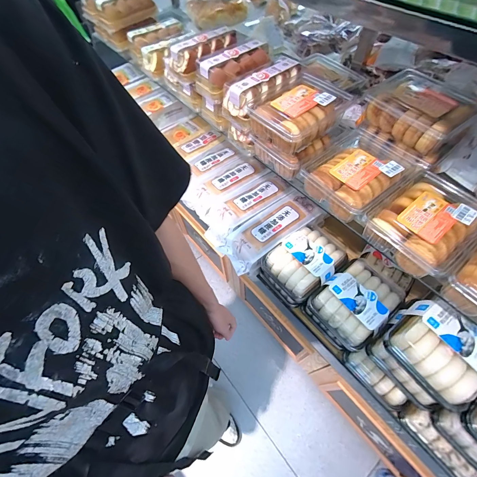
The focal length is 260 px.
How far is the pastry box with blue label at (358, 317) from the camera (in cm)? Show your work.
Edges: (383, 276), (324, 335)
Physical size ~ 20.7 cm
Apparent size = sqrt((383 - 324)**2 + (335 - 276)**2) = 83 px
Distance from the camera = focal length * physical size / apparent size = 260 * 20.7 / 83 = 64.8 cm
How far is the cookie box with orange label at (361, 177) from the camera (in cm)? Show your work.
Edges: (319, 204), (395, 146)
Physical size ~ 19.3 cm
Apparent size = sqrt((395 - 319)**2 + (204 - 146)**2) = 96 px
Distance from the camera = focal length * physical size / apparent size = 260 * 19.3 / 96 = 52.3 cm
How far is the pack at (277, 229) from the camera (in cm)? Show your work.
Edges: (231, 264), (310, 200)
Physical size ~ 30.1 cm
Apparent size = sqrt((310 - 231)**2 + (264 - 200)**2) = 102 px
Distance from the camera = focal length * physical size / apparent size = 260 * 30.1 / 102 = 76.7 cm
